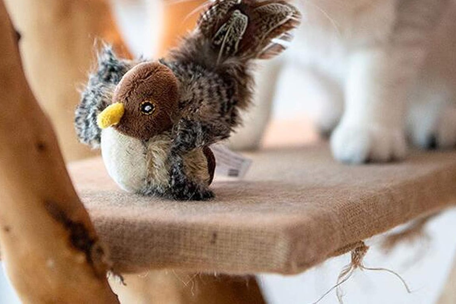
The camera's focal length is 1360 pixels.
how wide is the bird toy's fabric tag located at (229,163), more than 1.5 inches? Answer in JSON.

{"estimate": false}

